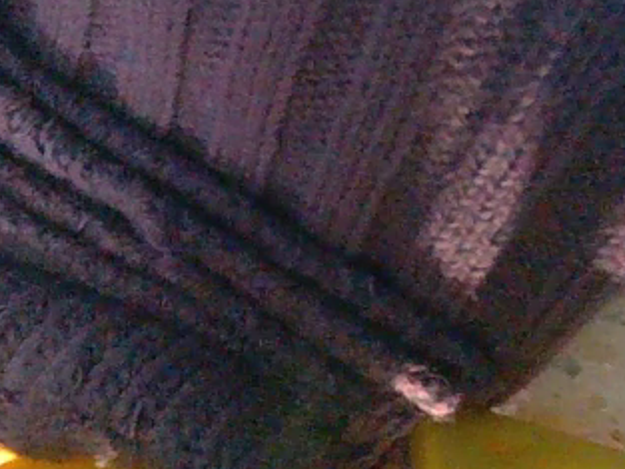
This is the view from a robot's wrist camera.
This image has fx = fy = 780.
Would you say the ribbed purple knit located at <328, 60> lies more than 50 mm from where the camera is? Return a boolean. true
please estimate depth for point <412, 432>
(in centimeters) 8.7 cm
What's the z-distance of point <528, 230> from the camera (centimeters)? 6.9 cm
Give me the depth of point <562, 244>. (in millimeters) 70 mm
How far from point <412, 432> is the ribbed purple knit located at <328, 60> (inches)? 1.7 in
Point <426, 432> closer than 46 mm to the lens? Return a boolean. false
